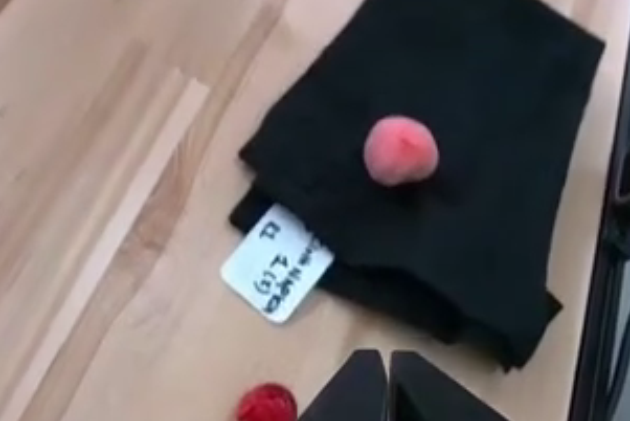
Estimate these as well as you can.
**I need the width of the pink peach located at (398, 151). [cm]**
3.4

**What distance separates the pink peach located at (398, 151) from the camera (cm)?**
31.2

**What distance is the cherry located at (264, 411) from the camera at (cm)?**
25.8

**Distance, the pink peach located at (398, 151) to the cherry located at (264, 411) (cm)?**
13.3

